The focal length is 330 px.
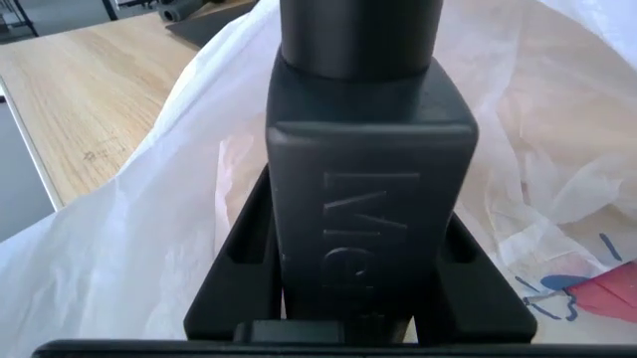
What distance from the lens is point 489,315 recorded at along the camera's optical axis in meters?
0.068

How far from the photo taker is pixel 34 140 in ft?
0.962

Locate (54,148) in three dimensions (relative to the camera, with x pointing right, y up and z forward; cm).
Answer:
(-23.0, 2.7, 28.3)

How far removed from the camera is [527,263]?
0.152 meters

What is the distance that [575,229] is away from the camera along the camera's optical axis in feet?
0.536

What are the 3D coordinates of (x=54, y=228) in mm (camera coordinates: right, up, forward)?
(-168, -32, 207)

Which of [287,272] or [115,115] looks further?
[115,115]

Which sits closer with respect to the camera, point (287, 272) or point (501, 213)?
point (287, 272)

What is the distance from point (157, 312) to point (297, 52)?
0.146 metres

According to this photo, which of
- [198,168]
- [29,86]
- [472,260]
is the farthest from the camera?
[29,86]

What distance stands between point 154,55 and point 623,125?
468 mm

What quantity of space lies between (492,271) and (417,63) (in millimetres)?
53

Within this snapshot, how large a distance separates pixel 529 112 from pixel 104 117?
14.13 inches

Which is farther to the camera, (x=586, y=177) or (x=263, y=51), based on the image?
(x=586, y=177)

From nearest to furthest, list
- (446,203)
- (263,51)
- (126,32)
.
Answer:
(446,203) → (263,51) → (126,32)

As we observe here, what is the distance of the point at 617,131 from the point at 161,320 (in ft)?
0.792

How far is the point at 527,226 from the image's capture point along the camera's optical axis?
0.167 meters

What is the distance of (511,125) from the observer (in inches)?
7.81

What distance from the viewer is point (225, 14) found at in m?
0.516

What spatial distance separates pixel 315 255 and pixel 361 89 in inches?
1.38

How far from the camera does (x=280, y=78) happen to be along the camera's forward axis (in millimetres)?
64

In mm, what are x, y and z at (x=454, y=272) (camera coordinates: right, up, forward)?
(33, -22, 77)

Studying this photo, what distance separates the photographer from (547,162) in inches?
7.29
